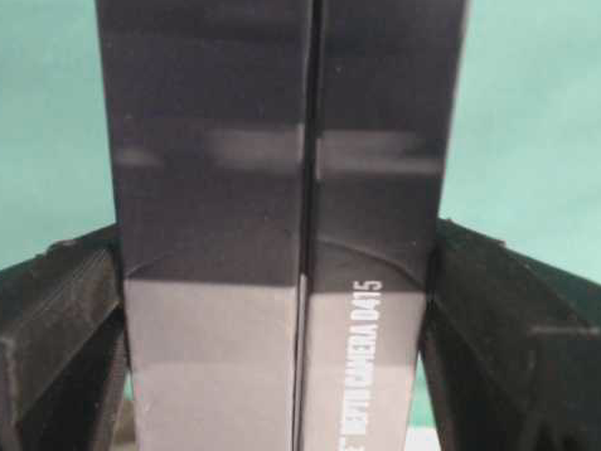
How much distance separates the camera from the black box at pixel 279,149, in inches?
Roughly 4.9 in from the viewpoint.

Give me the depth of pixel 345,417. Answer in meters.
Around 0.154 m.

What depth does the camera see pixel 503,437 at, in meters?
I'd say 0.117 m.

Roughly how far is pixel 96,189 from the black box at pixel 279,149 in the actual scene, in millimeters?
Approximately 290 mm.

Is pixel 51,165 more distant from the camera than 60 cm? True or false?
false

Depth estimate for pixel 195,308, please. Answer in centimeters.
About 14.0 cm.

